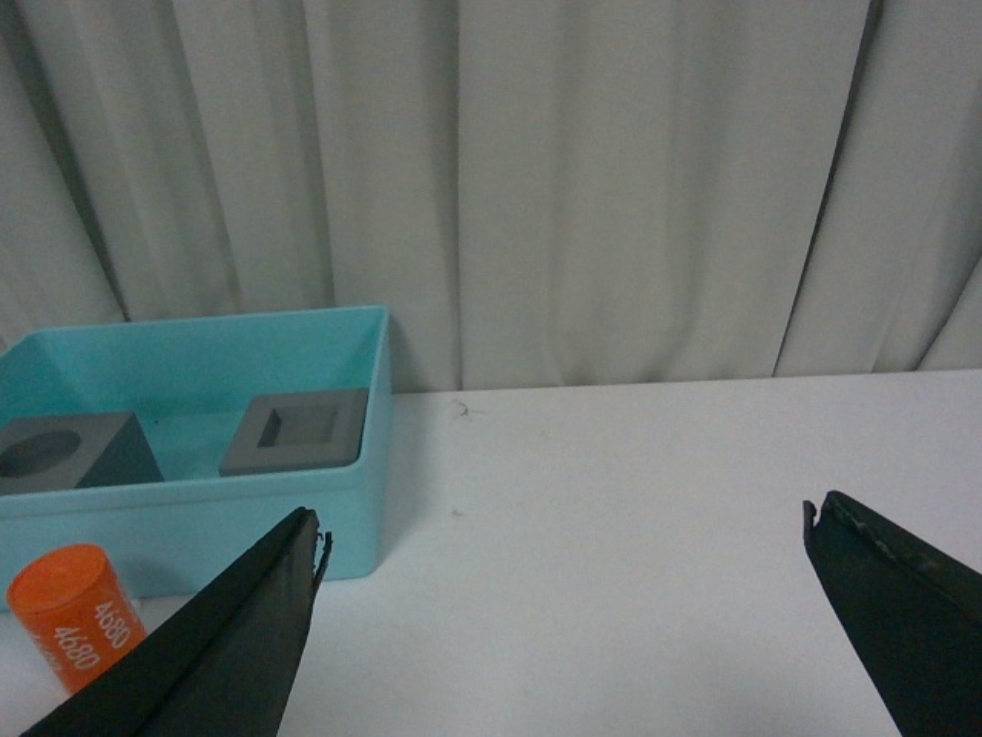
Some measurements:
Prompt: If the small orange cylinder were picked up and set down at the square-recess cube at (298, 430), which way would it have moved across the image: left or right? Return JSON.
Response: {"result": "right"}

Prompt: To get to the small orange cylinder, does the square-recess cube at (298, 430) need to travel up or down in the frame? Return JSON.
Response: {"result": "down"}

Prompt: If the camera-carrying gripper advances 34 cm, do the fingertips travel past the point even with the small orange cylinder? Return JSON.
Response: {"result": true}

